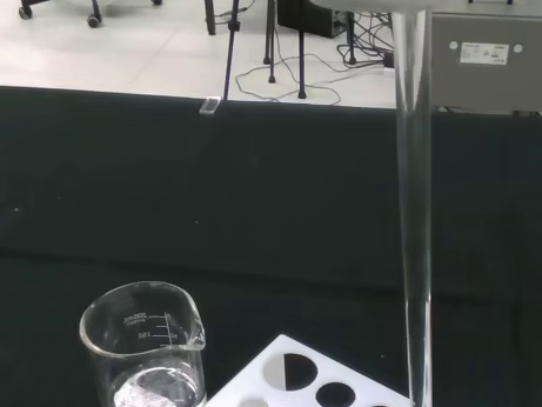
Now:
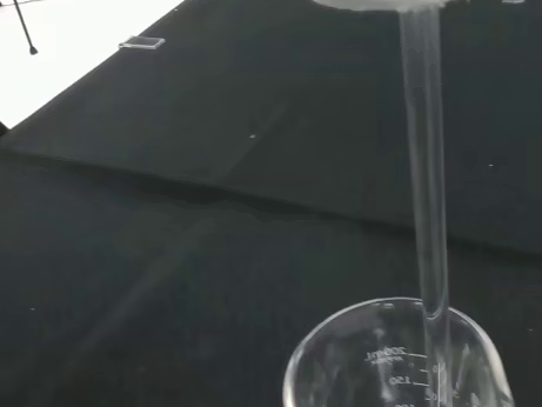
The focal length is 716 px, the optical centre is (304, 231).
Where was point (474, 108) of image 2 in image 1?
[183, 186]
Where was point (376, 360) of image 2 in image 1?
[130, 322]
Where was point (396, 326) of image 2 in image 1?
[141, 300]
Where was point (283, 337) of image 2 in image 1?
[61, 339]
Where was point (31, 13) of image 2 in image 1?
out of view
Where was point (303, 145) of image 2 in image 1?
[60, 214]
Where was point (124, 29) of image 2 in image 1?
out of view
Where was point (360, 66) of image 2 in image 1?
[98, 157]
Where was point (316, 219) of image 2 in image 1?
[76, 264]
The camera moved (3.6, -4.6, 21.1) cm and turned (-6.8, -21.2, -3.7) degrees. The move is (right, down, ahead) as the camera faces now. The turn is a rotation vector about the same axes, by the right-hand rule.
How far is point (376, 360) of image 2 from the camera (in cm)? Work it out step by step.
In image 1: (130, 322)
Lens distortion: small
With the camera's turn undone = (130, 322) rotated by (6.8, 21.2, 3.7) degrees = (397, 232)
Disparity in y = 232 - 360 = -128 px
Pixels from centre = 232 - 231 = 1 px
Depth = (focal length × move down - pixels from centre × move ahead) / disparity = (716 × (-4.6) - 1 × 21.1) / (-128) = (-3293.6 - 21.1) / (-128) = -3314.7 / (-128) = 25.9 cm
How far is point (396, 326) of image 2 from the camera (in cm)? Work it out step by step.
In image 1: (141, 300)
Lens distortion: small
With the camera's turn undone = (141, 300) rotated by (6.8, 21.2, 3.7) degrees = (408, 212)
Disparity in y = 212 - 326 = -114 px
Pixels from centre = 212 - 231 = -19 px
Depth = (focal length × move down - pixels from centre × move ahead) / disparity = (716 × (-4.6) - (-19) × 21.1) / (-114) = (-3293.6 - (-400.9)) / (-114) = -2892.7 / (-114) = 25.4 cm
